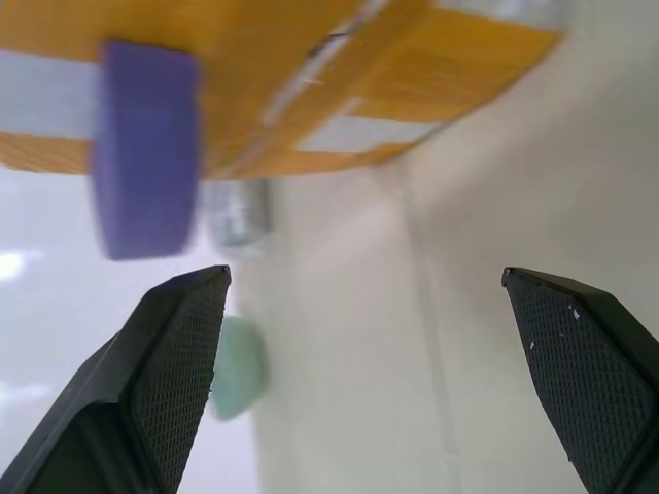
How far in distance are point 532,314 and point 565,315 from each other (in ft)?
0.04

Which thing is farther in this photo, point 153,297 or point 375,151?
point 375,151

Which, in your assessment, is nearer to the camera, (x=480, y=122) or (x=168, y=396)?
(x=168, y=396)

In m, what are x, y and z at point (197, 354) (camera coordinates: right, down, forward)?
(-0.026, 0.020, 0.078)

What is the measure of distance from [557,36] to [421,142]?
3.33 inches

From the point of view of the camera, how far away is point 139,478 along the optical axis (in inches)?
2.41

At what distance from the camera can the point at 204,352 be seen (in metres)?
0.08

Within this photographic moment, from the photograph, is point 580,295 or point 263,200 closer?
point 580,295

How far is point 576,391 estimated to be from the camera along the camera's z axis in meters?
0.07

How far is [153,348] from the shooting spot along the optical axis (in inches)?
2.49

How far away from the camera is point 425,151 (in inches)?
8.74

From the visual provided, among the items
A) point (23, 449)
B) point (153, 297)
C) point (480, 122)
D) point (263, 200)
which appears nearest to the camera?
point (23, 449)

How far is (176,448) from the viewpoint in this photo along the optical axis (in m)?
0.07

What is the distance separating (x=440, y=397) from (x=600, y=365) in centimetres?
17.7

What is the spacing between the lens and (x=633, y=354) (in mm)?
63

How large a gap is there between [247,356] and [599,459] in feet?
1.49

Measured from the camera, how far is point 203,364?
0.08 m

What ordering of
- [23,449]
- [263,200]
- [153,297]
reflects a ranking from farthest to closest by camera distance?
1. [263,200]
2. [153,297]
3. [23,449]

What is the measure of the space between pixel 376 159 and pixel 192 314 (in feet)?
0.59

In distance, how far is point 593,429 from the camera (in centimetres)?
6.9

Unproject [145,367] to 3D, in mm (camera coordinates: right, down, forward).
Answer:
(-28, 18, 61)

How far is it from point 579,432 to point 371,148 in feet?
0.54

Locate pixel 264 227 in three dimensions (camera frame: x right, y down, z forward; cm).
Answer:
(-7.3, -2.3, 45.4)
